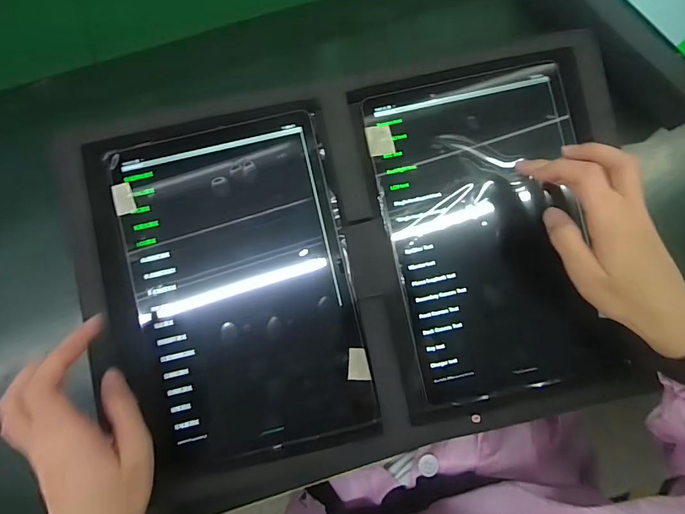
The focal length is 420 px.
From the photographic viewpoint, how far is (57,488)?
269mm

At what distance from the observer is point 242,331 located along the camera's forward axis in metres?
0.34

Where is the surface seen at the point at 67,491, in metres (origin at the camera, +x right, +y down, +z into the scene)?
(-0.163, 0.140, 0.268)

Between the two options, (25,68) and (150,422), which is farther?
(25,68)

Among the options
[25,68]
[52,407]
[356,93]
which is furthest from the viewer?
[25,68]

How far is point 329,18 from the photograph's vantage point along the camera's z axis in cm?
34.3

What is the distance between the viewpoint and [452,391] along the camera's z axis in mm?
336

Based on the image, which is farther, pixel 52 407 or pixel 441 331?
pixel 441 331

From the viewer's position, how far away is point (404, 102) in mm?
342

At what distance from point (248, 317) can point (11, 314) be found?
66.4cm

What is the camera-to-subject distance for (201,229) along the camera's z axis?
350 millimetres

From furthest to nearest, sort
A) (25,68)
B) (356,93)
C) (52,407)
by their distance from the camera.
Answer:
1. (25,68)
2. (356,93)
3. (52,407)

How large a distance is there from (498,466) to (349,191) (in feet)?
0.99

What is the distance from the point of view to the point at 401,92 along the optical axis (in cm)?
34.1

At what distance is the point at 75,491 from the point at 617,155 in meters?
0.40

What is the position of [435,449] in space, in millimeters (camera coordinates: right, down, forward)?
(94, 192, 423)

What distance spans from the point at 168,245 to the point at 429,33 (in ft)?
0.91

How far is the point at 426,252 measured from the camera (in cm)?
34.0

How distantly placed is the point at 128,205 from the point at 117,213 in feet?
0.03

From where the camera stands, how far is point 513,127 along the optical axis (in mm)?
334

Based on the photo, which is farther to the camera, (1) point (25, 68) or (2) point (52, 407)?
(1) point (25, 68)

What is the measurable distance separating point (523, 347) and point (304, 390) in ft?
0.59

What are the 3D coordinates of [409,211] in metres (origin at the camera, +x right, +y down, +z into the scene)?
(0.055, -0.037, 0.341)
